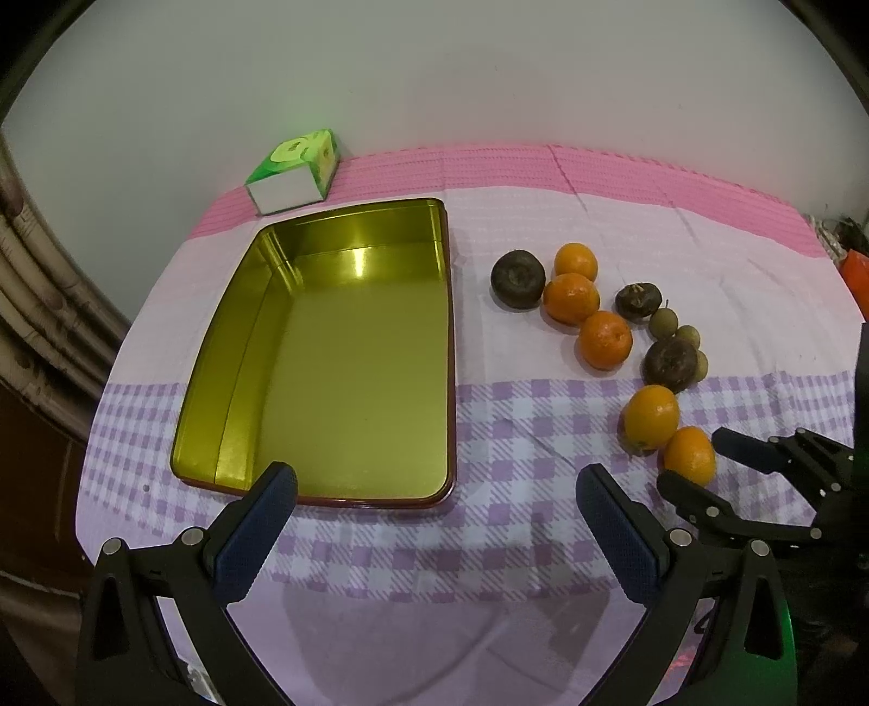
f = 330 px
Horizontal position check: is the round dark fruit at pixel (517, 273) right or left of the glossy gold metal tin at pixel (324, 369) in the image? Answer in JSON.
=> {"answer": "right"}
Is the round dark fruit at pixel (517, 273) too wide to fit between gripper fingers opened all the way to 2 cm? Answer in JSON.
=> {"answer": true}
